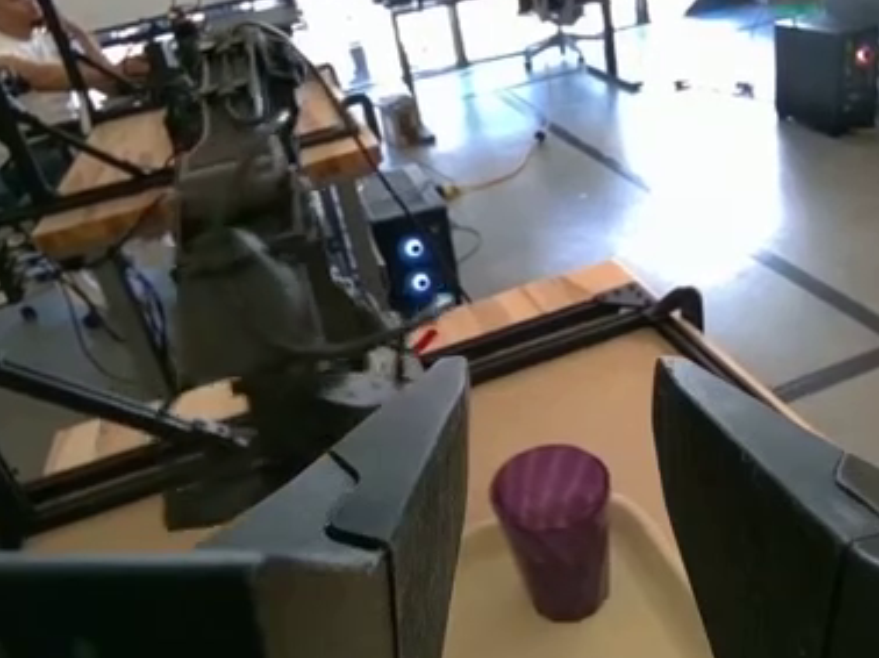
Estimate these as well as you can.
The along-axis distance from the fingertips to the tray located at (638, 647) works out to 0.277 metres.
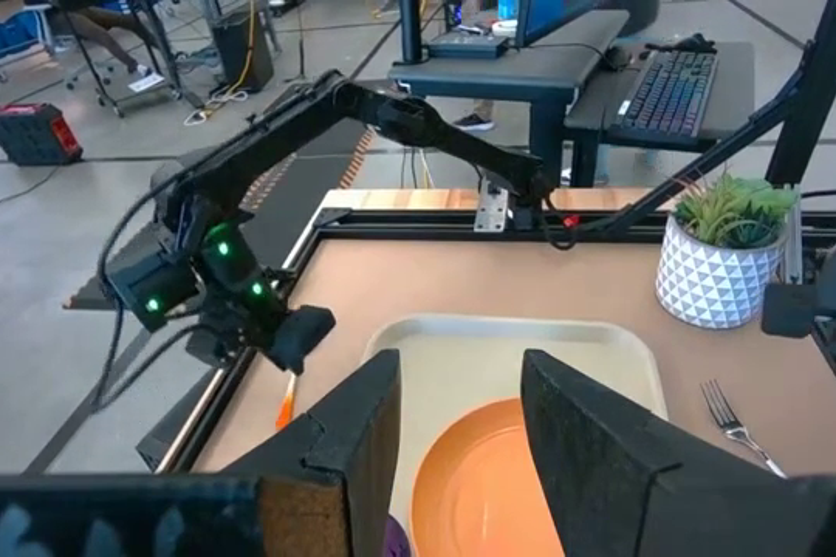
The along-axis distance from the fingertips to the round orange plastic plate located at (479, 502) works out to 0.288 metres.
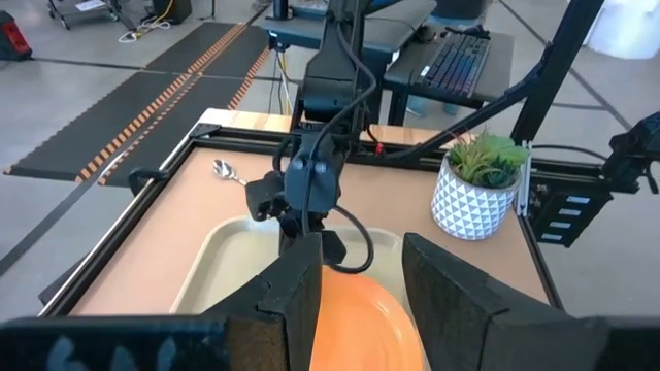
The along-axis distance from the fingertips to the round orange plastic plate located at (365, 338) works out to 0.265 metres.
